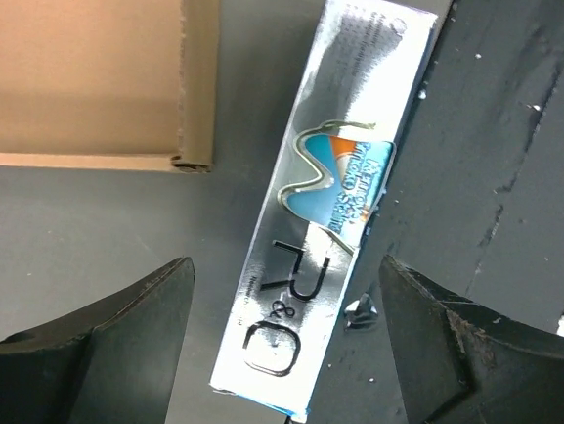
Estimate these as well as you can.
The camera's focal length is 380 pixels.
(1) Which of the spot at pixel (x=367, y=98) and the spot at pixel (x=91, y=272) is the camera farther from?
Solution: the spot at pixel (x=91, y=272)
(2) Does the spot at pixel (x=102, y=422) or the spot at pixel (x=126, y=78) sit farther from the camera?
Solution: the spot at pixel (x=126, y=78)
(3) Please tell me the depth of the spot at pixel (x=351, y=183) as seen from the camera. No need to be exact.
Solution: 16 centimeters
(4) What depth would a depth sensor at the camera report for the spot at pixel (x=147, y=65)? No need to be exact.
Solution: 20 centimeters
